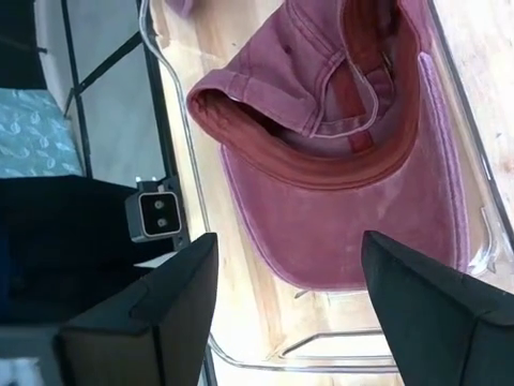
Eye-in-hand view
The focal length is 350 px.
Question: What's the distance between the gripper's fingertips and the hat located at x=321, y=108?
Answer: 17.2 cm

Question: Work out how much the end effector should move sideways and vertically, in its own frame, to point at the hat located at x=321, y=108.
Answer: right 3.2 cm / up 2.3 cm

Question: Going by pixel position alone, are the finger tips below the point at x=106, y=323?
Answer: no

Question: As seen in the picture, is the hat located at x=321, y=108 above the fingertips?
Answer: yes

